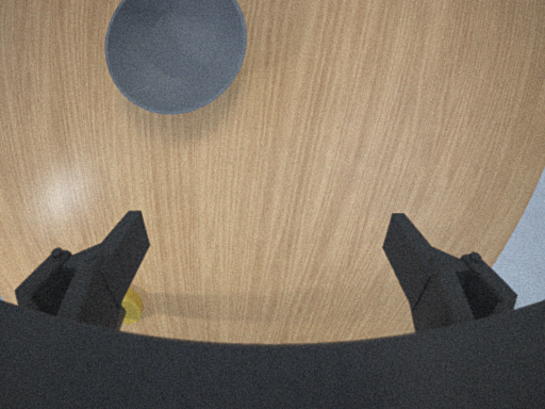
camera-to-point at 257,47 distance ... 22.3 cm.
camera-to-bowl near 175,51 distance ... 21.6 cm.
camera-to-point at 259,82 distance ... 24.0 cm.
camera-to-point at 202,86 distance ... 22.4 cm.
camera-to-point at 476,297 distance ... 7.2 cm.
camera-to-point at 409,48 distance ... 22.3 cm.
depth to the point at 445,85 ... 24.1 cm.
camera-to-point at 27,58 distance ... 19.6 cm.
